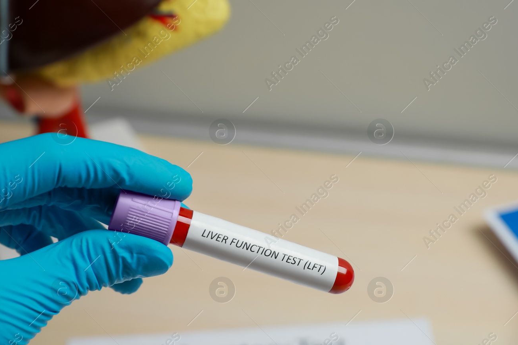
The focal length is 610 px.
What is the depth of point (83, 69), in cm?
23.5
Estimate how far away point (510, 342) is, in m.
0.268
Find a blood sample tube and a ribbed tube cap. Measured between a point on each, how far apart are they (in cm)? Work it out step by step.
Blood sample tube: pixel (228, 241), depth ≈ 19.7 cm
Ribbed tube cap: pixel (145, 216), depth ≈ 19.6 cm
Offset in the image plane ≈ 2.8 cm
Depth offset = 19.7 − 19.6 = 0.1 cm
Distance = √(offset in the image plane² + depth offset²) = √(2.8² + 0.1²) = 2.8 cm
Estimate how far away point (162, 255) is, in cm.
20.2
